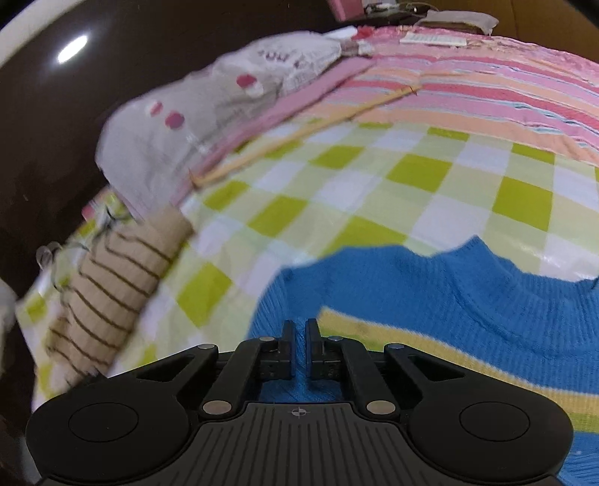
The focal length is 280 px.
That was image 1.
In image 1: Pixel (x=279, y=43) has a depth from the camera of 52 cm.
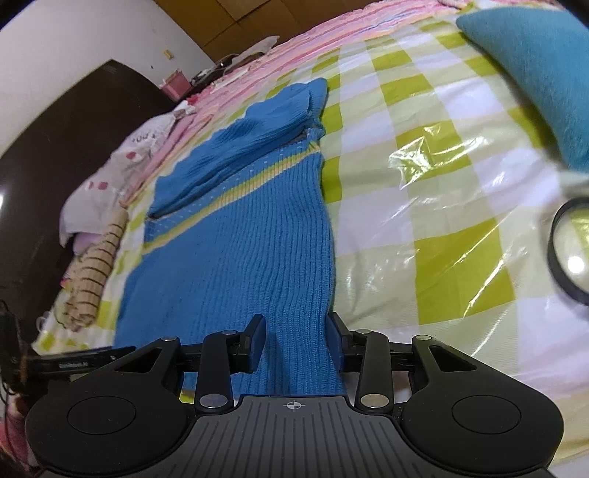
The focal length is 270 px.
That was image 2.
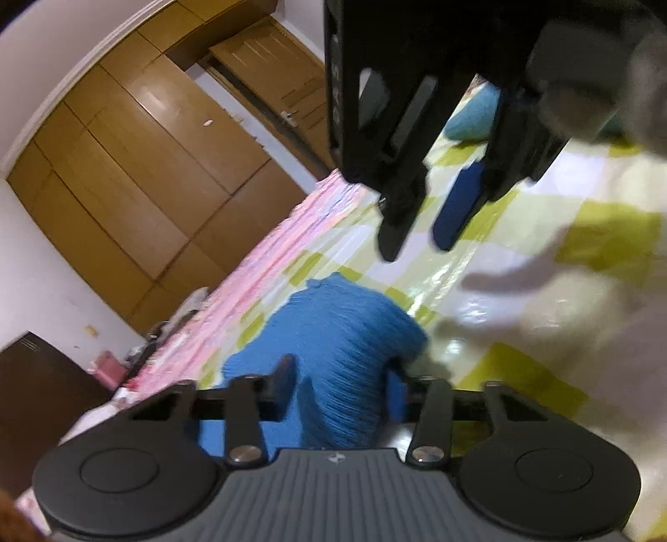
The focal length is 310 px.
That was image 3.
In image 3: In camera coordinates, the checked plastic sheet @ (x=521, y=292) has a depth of 15 cm.
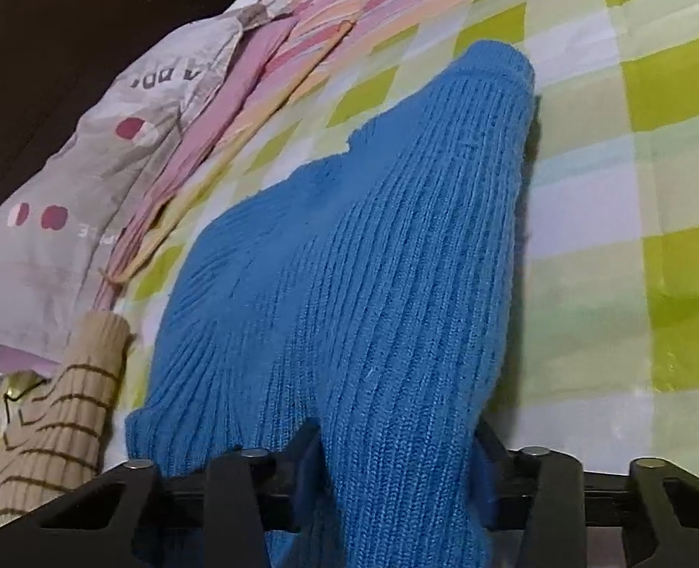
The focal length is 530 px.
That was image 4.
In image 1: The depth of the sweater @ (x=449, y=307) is 16 cm.
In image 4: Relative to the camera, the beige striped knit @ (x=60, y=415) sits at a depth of 37 cm.
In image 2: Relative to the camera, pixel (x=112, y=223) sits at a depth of 55 cm.
